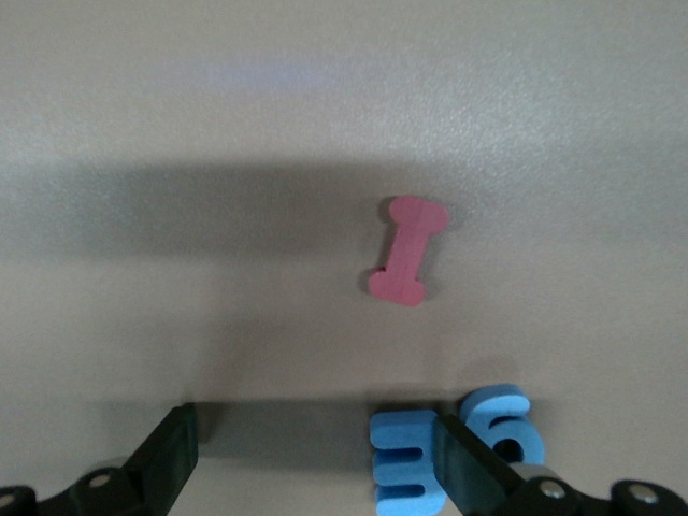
From the lens, the spot at (497, 466) is about 0.107 m away.
Relative to the camera, the dark red letter @ (407, 251) sits at a depth of 0.123 m.
The range from the camera to the spot at (13, 281) is 0.137 m.
From the lens, the spot at (545, 88) is about 0.119 m away.
Seen from the camera, the spot at (96, 247) lies at a depth of 0.133 m.
The spot at (317, 370) is at a depth of 0.138 m.
The depth of the spot at (166, 323) is 0.137 m.
